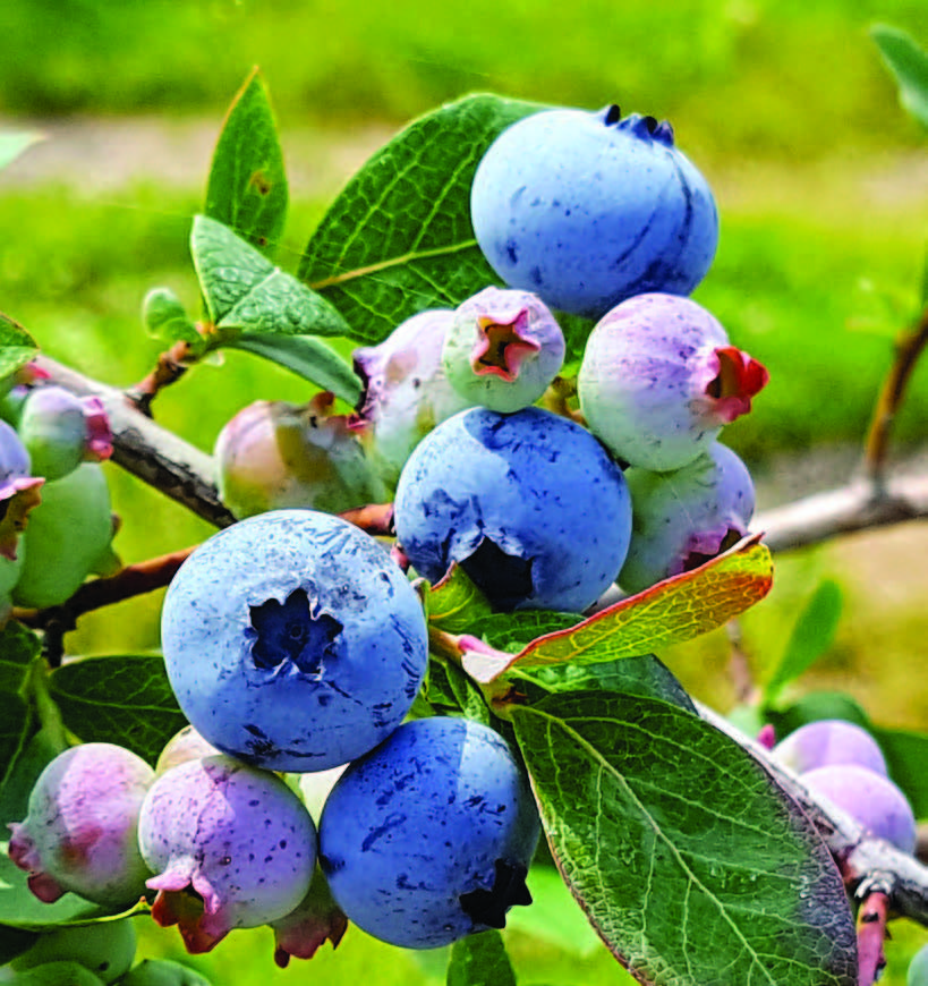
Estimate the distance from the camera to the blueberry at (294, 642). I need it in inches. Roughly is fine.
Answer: 5 inches
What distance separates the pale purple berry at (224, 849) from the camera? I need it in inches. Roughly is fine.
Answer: 5 inches
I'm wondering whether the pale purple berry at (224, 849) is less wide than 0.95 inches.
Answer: Yes
